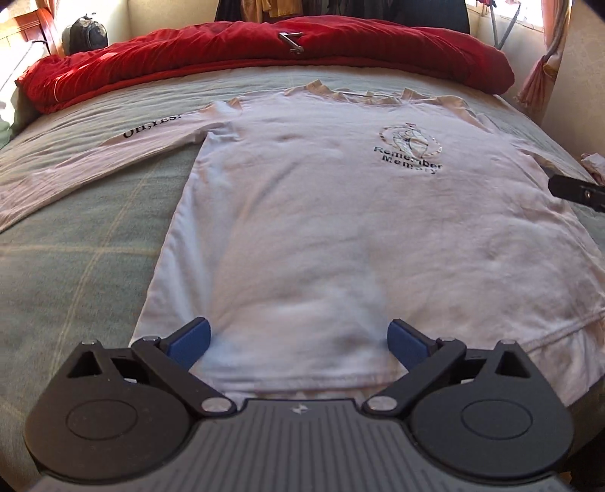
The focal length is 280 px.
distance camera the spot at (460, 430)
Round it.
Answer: The camera is 0.05 meters from the spot at (460, 430).
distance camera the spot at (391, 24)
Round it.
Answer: The camera is 0.72 meters from the spot at (391, 24).
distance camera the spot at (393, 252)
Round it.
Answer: The camera is 0.19 meters from the spot at (393, 252).
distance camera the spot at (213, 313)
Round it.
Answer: The camera is 0.15 meters from the spot at (213, 313).
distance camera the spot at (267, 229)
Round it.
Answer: The camera is 0.20 meters from the spot at (267, 229).
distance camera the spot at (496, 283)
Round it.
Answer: The camera is 0.17 meters from the spot at (496, 283).
